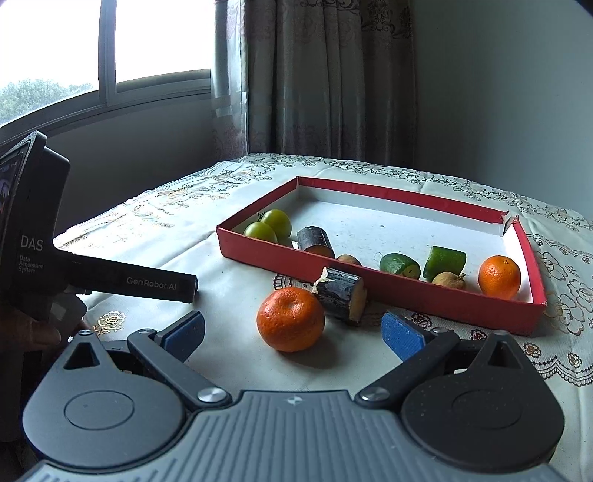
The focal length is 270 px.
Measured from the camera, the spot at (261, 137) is 79.8cm away.
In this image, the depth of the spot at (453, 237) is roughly 30.5cm.
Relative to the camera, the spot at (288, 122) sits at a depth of 78.6cm.
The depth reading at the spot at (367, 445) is 4.1cm.
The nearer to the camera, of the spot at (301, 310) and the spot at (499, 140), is the spot at (301, 310).
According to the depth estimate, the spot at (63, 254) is 12.3cm from the camera.
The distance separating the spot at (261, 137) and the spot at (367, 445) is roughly 85.0cm.
